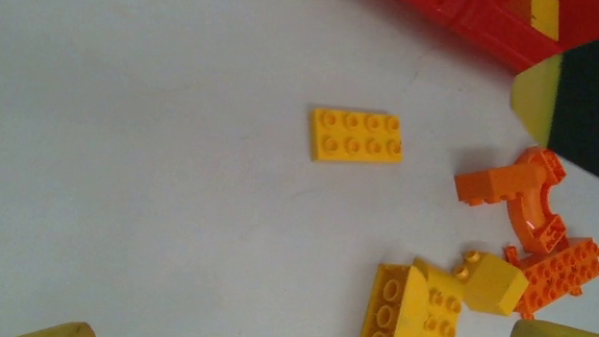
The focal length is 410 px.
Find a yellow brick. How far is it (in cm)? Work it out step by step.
Location: (344, 136)
Opposite edges: (355, 160), (357, 112)
Size in the image = sqrt((357 - 355)^2 + (160 - 112)^2) = 48 px
Physical size: about 3.1 cm
Distance from the camera = focal length * physical size / size in the image = 410 * 3.1 / 48 = 26.5 cm
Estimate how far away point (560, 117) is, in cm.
14.7
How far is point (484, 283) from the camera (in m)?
0.274
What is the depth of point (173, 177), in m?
0.218
